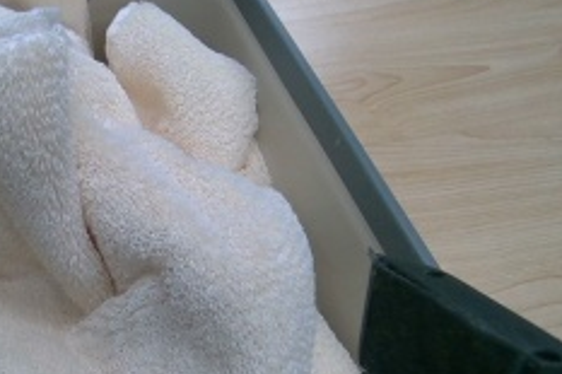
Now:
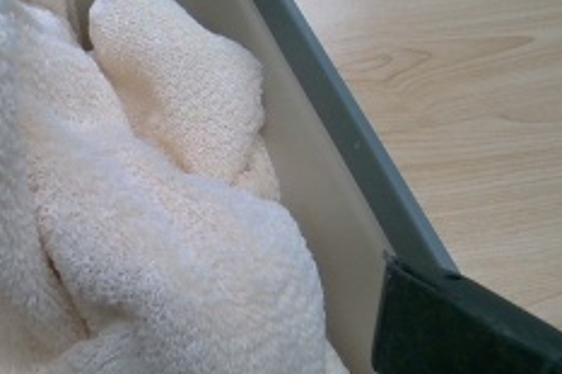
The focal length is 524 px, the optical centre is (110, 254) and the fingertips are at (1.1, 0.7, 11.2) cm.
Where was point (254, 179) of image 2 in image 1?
[250, 175]
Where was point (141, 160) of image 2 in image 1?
[160, 149]
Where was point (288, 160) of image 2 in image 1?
[279, 161]
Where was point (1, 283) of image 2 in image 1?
[49, 242]
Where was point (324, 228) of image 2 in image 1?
[314, 220]
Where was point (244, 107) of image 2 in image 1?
[242, 113]
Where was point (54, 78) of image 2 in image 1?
[82, 84]
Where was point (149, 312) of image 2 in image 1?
[174, 262]
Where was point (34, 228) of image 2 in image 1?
[78, 197]
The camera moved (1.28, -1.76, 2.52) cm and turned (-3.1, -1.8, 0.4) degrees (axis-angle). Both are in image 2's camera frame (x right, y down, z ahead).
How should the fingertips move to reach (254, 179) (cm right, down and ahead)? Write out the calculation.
In image 1: (250, 175)
Lens distortion: small
With the camera's turn undone = (250, 175) rotated by (3.1, 1.8, -0.4) degrees = (269, 144)
Parallax in y = 144 − 179 = -35 px
Pixels from centre = 144 − 254 = -110 px
Depth = (focal length × move down − pixels from centre × move ahead) / parallax = (524 × (-1.76) − (-110) × 2.52) / (-35) = (-922.24 − (-277.2)) / (-35) = -645.04 / (-35) = 18.4 cm
Right of the camera = (x − centre x) × depth / focal length = (254 − 110) × 18.4 / 524 = 5.1 cm
Down from the camera = (y − centre y) × depth / focal length = (179 − 254) × 18.4 / 524 = -2.6 cm
From the fingertips = (right, down, depth) − fingertips = (5.1, -2.6, 18.4) − (1.1, 0.7, 11.2) = (4.0, -3.3, 7.2) cm
Would closing now pinch that exact spot? no
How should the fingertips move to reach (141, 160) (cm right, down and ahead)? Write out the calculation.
In image 1: (160, 149)
Lens distortion: small
With the camera's turn undone = (160, 149) rotated by (3.1, 1.8, -0.4) degrees = (177, 118)
Parallax in y = 118 − 160 = -42 px
Pixels from centre = 118 − 254 = -136 px
Depth = (focal length × move down − pixels from centre × move ahead) / parallax = (524 × (-1.76) − (-136) × 2.52) / (-42) = (-922.24 − (-342.72)) / (-42) = -579.52 / (-42) = 13.8 cm
Right of the camera = (x − centre x) × depth / focal length = (141 − 110) × 13.8 / 524 = 0.8 cm
Down from the camera = (y − centre y) × depth / focal length = (160 − 254) × 13.8 / 524 = -2.5 cm
From the fingertips = (right, down, depth) − fingertips = (0.8, -2.5, 13.8) − (1.1, 0.7, 11.2) = (-0.3, -3.2, 2.6) cm
Would closing now pinch that exact spot? no
